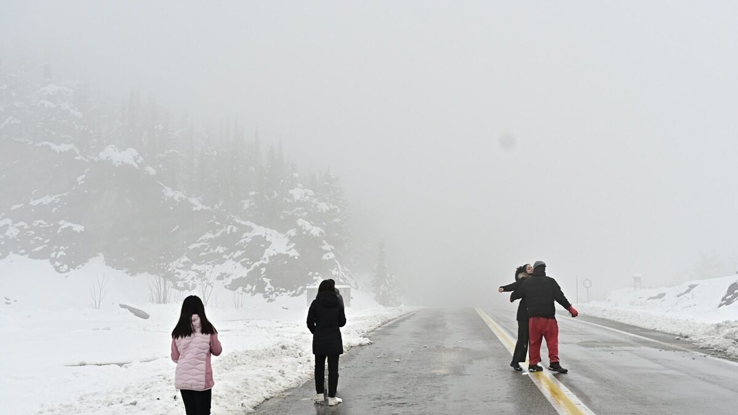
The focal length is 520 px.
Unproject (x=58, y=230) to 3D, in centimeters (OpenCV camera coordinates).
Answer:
(-3956, 290, 6638)

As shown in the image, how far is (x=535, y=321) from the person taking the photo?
11000 mm

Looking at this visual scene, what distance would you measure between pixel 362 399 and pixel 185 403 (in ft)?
11.3

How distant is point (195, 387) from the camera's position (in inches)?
216

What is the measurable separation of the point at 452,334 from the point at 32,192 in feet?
232

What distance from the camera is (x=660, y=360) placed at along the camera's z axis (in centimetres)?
1213

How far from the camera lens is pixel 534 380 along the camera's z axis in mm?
9562

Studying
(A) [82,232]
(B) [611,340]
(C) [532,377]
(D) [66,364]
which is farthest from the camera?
(A) [82,232]

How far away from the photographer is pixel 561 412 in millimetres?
6949

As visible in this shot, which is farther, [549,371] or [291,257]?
[291,257]

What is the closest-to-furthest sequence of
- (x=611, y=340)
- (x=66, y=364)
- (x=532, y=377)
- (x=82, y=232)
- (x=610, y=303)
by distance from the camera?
1. (x=532, y=377)
2. (x=66, y=364)
3. (x=611, y=340)
4. (x=610, y=303)
5. (x=82, y=232)

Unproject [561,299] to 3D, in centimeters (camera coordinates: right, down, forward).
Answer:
(412, 197, 1117)

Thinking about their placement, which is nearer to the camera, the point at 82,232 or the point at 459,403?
the point at 459,403

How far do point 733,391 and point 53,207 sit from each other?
256 ft

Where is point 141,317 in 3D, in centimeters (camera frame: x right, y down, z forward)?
(-1499, 726, 3434)

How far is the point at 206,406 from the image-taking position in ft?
18.5

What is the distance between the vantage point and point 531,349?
10.9m

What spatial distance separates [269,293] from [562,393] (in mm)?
60284

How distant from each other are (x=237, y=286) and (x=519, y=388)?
2419 inches

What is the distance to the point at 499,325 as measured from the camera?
2370 cm

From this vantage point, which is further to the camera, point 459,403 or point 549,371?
point 549,371

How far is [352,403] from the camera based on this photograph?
808 cm

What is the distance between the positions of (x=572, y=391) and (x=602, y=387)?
73 cm
